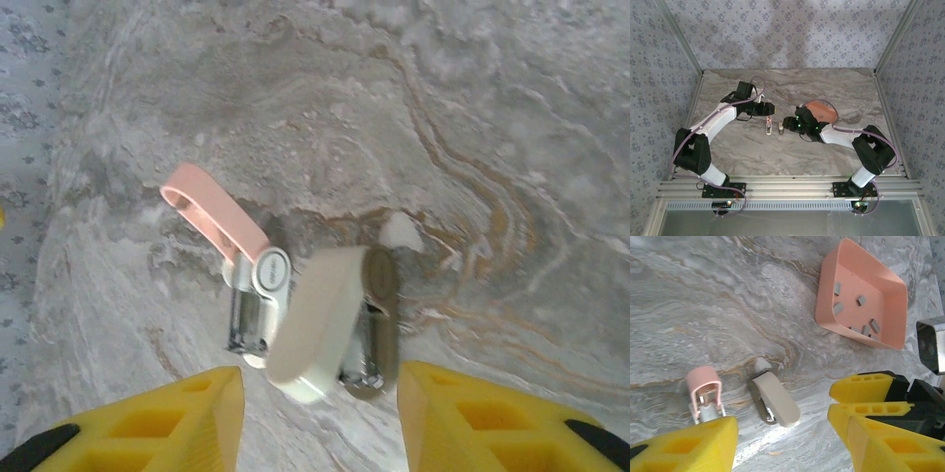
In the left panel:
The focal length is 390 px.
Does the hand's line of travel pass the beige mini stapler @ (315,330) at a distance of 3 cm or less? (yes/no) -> yes
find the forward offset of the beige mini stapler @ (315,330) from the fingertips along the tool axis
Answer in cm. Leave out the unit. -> 4
